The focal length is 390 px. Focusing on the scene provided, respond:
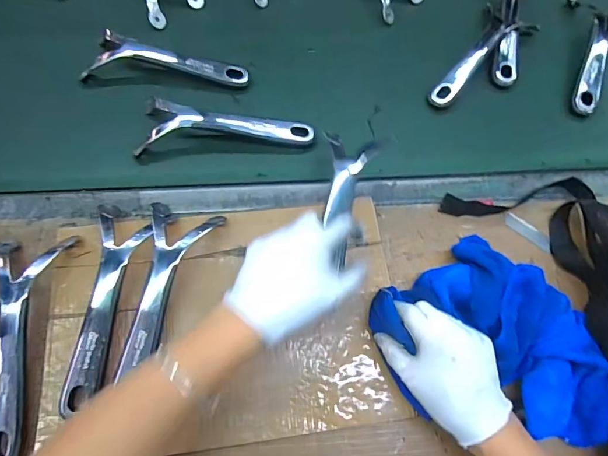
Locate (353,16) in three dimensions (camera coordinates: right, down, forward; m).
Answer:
(0.076, -0.324, 0.592)

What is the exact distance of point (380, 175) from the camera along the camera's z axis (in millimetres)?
491

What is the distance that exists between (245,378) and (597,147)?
0.53m

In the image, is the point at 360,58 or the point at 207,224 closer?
the point at 207,224

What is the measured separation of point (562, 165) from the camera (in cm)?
49.8

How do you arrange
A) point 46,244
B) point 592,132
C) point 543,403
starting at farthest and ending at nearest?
point 592,132, point 46,244, point 543,403

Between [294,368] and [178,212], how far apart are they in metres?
0.22

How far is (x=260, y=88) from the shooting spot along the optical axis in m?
0.53

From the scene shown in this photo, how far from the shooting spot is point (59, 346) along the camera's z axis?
39.6 cm

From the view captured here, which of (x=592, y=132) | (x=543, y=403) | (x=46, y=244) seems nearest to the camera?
(x=543, y=403)

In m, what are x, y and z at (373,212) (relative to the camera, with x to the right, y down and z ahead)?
(0.083, -0.019, 0.462)

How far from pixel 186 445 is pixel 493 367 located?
0.30 metres

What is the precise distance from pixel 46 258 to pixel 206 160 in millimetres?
208

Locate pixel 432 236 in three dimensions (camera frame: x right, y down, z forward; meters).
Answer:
(0.152, 0.010, 0.461)

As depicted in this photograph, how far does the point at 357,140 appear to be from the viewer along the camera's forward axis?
19.77 inches

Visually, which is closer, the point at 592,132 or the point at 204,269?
the point at 204,269

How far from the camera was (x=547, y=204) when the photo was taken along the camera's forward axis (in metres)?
0.47

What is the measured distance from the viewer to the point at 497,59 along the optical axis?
21.49 inches

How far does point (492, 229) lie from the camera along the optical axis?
0.47 m

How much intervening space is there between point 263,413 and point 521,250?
34.8 cm

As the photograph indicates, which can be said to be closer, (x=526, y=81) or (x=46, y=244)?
(x=46, y=244)

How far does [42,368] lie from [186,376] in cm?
20.5

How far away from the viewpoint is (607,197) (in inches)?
19.36
